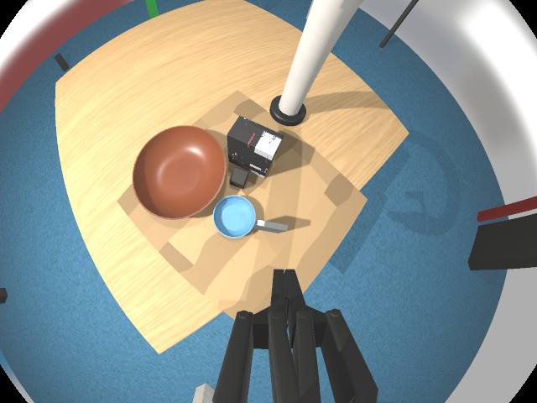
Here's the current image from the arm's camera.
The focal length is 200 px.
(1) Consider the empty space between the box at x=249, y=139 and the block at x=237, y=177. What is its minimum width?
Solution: 0.012 m
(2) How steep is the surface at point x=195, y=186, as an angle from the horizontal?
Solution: 3 degrees
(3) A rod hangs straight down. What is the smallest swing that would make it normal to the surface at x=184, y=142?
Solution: 38 degrees
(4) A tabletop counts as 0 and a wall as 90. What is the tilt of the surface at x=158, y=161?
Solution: 31 degrees
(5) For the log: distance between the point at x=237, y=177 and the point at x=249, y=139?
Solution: 0.090 m
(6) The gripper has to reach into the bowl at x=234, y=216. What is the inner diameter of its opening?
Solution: 0.076 m
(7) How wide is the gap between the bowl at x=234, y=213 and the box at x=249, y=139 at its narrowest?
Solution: 0.061 m
